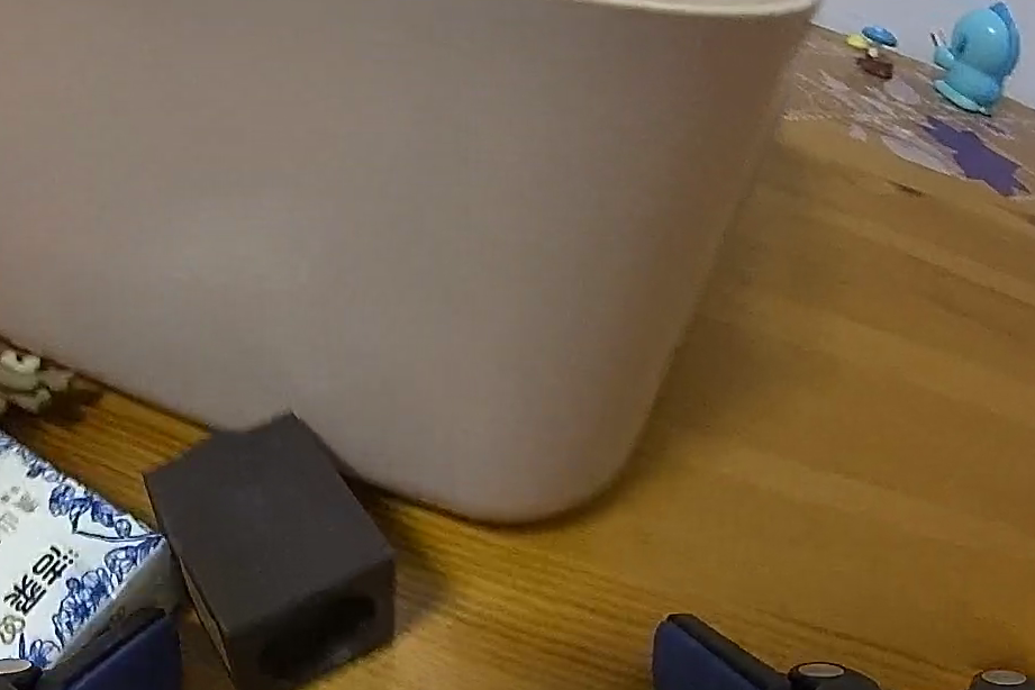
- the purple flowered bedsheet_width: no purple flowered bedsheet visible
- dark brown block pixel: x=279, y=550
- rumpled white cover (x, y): not found
